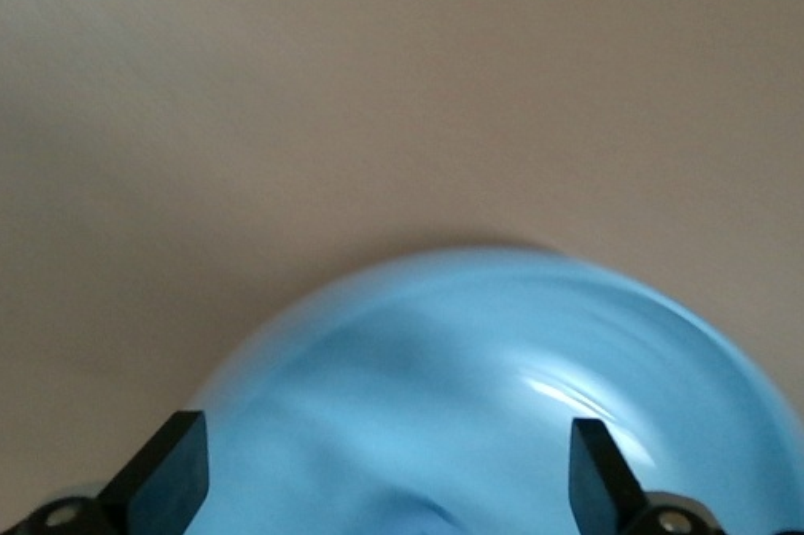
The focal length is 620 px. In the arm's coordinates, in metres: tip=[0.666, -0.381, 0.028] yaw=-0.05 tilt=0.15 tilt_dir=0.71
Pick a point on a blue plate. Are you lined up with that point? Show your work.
Blue plate: at (389, 421)
Where the gripper would land: (386, 416)
Error right in the image ≈ 0.001 m
Error up in the image ≈ -0.001 m
Image right, in the arm's axes = (cos(yaw), sin(yaw)) = (cos(-0.05), sin(-0.05)) = (0.999, -0.050)
Image up, in the arm's axes = (-sin(yaw), cos(yaw)) = (0.050, 0.999)
Move = error right × image right + error up × image up = 0.001 × (0.999, -0.050) + (-0.001) × (0.050, 0.999) = (0.001, -0.001) m
Target = tip + move = (0.666, -0.381) + (0.001, -0.001) = (0.667, -0.382) m
Length of the move = √(0.001² + (-0.001)²) = 0.001 m
Lined up (within 0.02 m)? 0.001 < 0.02, so yes
